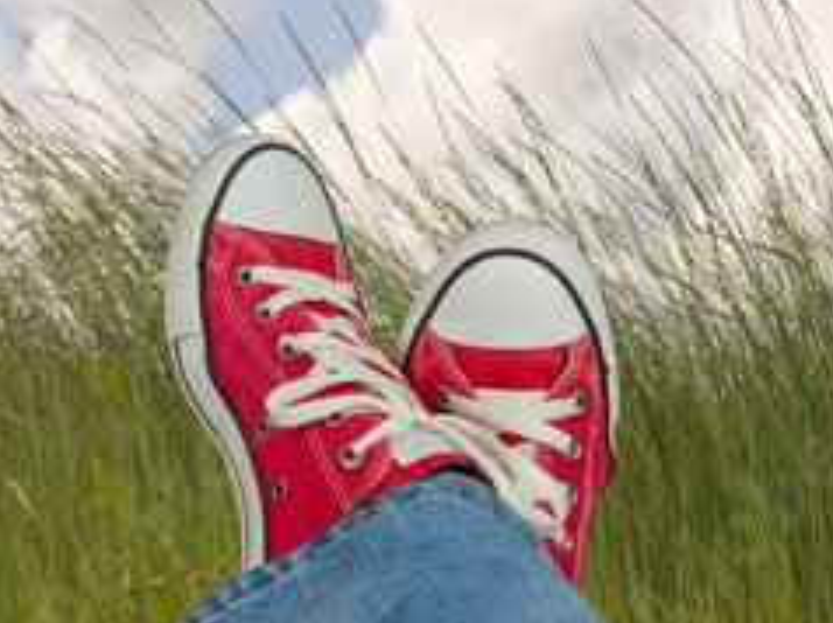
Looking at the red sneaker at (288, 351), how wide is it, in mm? 92 mm
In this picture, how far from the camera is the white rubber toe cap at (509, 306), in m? 1.039 m
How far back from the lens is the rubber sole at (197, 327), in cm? 97.8 cm
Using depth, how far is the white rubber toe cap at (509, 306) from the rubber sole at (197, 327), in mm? 165 mm
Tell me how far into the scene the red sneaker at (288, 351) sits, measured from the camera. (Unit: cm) 95.4 cm
